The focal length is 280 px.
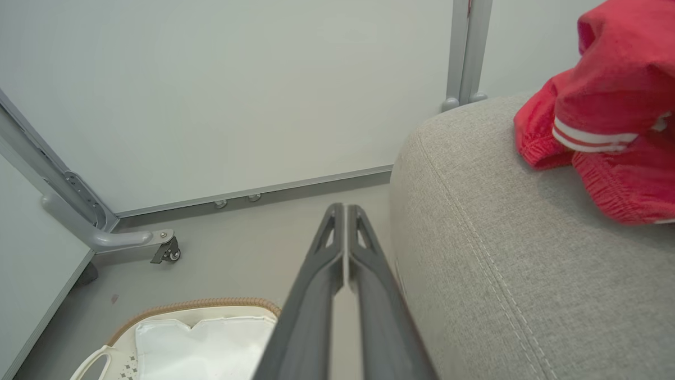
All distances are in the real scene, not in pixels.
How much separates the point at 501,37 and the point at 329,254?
665mm

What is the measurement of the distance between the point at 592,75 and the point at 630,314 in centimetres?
13.6

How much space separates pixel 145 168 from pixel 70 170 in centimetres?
19.2

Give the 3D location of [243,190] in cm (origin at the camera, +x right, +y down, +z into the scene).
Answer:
(-25.6, 0.1, 75.1)

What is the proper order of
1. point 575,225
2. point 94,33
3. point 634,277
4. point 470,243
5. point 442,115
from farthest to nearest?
point 94,33 > point 442,115 > point 470,243 > point 575,225 > point 634,277

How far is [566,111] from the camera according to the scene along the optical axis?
17.2 centimetres

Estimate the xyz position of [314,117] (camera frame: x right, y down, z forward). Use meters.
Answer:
(-0.052, -0.166, 0.633)

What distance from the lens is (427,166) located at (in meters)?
0.318

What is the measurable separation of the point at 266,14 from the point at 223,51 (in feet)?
0.365

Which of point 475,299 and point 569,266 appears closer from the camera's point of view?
point 569,266

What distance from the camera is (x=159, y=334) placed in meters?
0.430

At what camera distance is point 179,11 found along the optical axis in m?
0.482

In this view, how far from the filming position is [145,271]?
0.693 metres

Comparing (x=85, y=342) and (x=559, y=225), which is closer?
(x=559, y=225)

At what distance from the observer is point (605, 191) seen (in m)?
0.173

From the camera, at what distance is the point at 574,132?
0.574 ft

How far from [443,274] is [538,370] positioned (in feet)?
0.311

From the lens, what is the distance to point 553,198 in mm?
212

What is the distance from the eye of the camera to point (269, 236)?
0.711 metres

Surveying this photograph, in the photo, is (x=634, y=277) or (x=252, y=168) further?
(x=252, y=168)

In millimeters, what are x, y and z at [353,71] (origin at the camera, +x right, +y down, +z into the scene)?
(34, -249, 574)

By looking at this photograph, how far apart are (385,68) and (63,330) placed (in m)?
0.939

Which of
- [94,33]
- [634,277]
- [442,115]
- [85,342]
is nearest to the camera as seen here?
[634,277]
